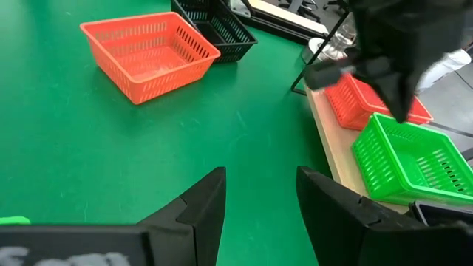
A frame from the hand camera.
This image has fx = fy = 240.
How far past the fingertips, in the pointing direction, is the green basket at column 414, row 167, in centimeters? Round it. about 24 centimeters
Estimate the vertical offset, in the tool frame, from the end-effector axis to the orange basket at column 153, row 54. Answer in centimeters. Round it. 4 centimeters up
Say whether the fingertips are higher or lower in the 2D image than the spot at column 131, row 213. higher
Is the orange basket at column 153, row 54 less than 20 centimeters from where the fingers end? no
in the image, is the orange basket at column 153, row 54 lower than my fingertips no
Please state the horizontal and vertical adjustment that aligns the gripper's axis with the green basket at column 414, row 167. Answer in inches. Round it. 11 inches to the right, 5 inches down
